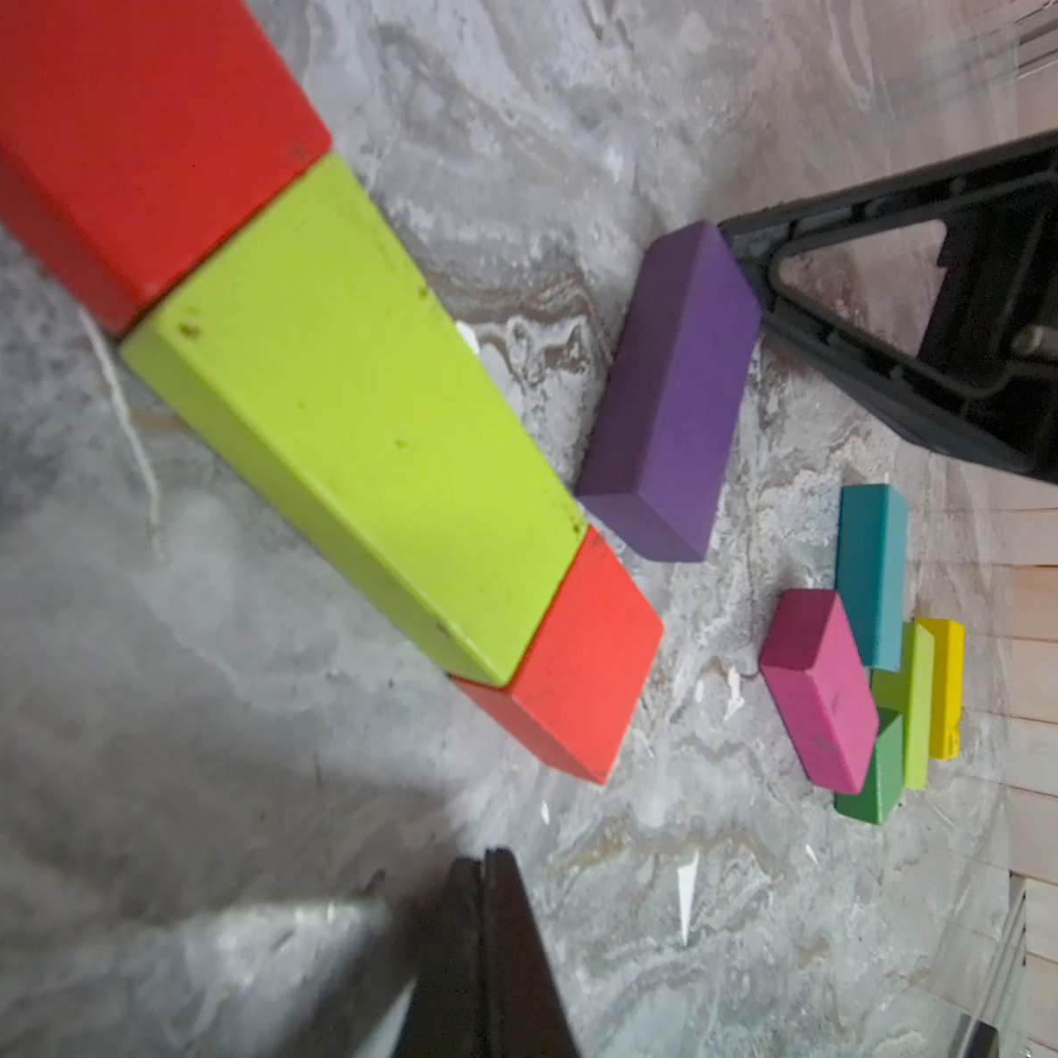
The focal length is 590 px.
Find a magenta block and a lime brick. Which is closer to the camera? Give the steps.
Magenta block: at (812, 663), depth ≈ 16.0 cm
Lime brick: at (301, 350), depth ≈ 6.3 cm
Depths: 6.3 < 16.0
Closer: lime brick
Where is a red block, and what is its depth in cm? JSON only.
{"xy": [124, 122], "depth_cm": 5.2}
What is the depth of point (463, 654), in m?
0.08
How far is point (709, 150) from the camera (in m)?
0.15
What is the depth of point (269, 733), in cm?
7.6
